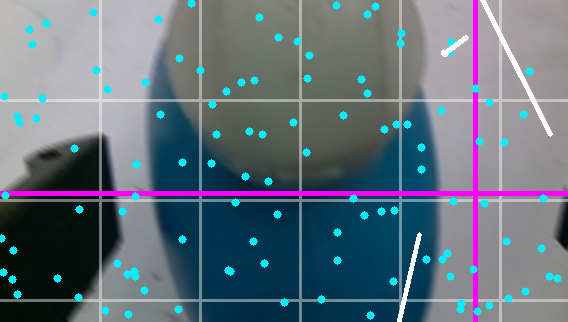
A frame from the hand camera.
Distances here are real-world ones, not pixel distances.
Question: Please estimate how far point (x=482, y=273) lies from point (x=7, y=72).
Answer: Close to 27.5 cm.

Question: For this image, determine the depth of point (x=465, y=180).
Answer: That's 24.5 cm.

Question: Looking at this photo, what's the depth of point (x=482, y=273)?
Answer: Close to 23.2 cm.

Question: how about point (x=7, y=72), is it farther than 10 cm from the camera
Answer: yes

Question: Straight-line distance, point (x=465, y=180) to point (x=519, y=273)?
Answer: My estimate is 5.3 cm.

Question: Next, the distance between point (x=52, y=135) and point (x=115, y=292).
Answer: Just about 9.1 cm.

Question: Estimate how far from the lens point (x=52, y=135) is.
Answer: I'd estimate 25.1 cm.

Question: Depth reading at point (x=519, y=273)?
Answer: That's 23.3 cm.

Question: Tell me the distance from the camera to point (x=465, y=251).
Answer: It's about 23.5 cm away.

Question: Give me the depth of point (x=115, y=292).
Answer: Point (x=115, y=292) sits about 22.8 cm away.

